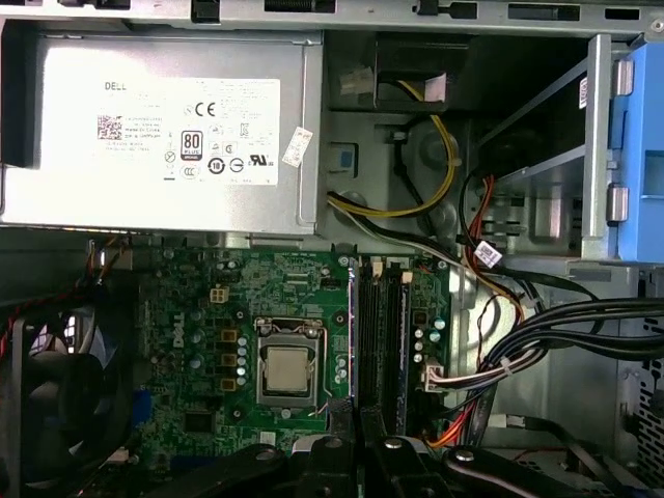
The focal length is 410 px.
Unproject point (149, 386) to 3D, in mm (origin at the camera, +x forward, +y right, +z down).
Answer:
(309, -136, 101)

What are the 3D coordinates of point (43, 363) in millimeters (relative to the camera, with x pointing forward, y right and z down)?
(193, -136, 52)

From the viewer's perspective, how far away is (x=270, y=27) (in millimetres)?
158

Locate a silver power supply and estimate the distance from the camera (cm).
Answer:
[167,125], 16.5 cm

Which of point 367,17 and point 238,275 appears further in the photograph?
point 238,275

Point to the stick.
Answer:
(353, 332)

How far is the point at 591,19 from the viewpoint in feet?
0.500

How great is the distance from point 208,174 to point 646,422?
35.2cm

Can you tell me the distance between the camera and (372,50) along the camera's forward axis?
18.8cm

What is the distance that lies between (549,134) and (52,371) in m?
0.269

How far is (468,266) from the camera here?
28.5cm

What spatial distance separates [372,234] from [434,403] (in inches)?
4.95

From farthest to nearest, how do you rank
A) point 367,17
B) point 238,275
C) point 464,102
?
point 238,275, point 464,102, point 367,17

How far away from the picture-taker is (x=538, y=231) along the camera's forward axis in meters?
0.309

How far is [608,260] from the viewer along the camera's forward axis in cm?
16.0

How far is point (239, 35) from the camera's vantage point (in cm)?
16.3

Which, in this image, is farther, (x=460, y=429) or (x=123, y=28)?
(x=460, y=429)

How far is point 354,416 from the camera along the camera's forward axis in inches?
5.65

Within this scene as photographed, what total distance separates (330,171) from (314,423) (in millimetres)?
190
